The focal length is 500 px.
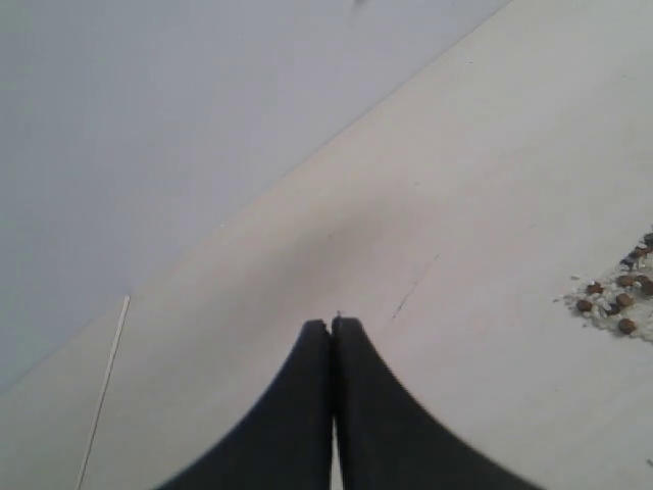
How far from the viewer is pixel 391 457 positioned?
0.064 m

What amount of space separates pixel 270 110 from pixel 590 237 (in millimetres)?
427

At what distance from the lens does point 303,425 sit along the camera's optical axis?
0.074 metres

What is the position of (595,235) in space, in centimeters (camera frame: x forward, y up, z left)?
(32.1, -0.8, -17.1)

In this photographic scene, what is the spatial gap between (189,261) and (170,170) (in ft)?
0.418

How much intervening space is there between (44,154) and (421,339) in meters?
0.505

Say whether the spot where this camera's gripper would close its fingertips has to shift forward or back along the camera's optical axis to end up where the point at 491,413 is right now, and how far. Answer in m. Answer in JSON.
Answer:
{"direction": "forward", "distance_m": 0.162}

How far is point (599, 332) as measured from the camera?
27.7cm

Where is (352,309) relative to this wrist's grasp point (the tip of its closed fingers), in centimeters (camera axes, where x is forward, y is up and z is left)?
(29.3, -4.0, -2.1)

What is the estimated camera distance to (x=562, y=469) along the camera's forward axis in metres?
0.242

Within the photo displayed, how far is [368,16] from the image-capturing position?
614 millimetres

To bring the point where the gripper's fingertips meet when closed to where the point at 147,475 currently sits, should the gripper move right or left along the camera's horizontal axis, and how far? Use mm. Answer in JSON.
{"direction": "left", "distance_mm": 152}

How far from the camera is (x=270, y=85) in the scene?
0.626 meters

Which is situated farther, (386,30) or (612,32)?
(386,30)

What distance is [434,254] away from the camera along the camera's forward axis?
399 millimetres

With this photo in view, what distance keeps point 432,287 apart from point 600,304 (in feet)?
0.382

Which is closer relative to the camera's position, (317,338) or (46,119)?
(317,338)

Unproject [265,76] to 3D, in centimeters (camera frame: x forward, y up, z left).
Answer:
(62.0, 18.0, 7.3)

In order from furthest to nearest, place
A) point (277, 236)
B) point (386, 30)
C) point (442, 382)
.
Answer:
1. point (386, 30)
2. point (277, 236)
3. point (442, 382)

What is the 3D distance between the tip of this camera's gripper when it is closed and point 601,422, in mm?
194

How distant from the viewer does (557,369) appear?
0.276 meters

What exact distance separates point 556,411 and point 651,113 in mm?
233

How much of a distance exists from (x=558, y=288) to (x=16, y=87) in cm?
57.8

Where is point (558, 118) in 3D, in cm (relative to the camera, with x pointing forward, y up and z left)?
(42.3, 8.6, -19.5)

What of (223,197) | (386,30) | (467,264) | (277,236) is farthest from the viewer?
(223,197)

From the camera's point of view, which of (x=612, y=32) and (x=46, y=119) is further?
(x=46, y=119)

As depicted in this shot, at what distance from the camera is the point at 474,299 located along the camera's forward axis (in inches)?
13.51
